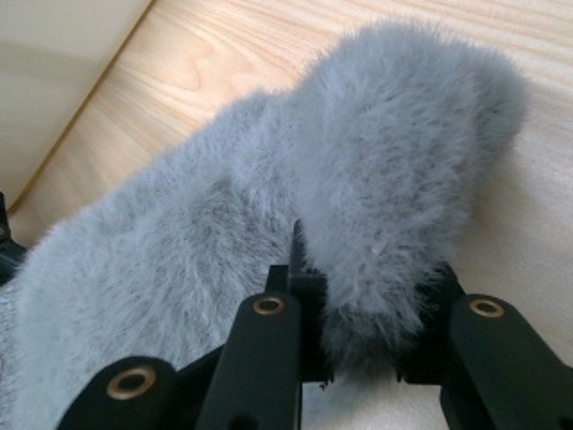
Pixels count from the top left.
Please tell me the depth of the mitten at (301,205) as seen from the camera. Report lengths in cm. 8.6 cm.
Please tell me the depth of point (310,366) as seen from the camera. Report lengths in cm. 8.0 cm.
Please tell me the depth of point (262,224) as seen from the camera. Report lengths in cm. 11.0 cm.
Please tell me the depth of point (251,88) as seen from the camera. Report lengths in cm. 20.3 cm.
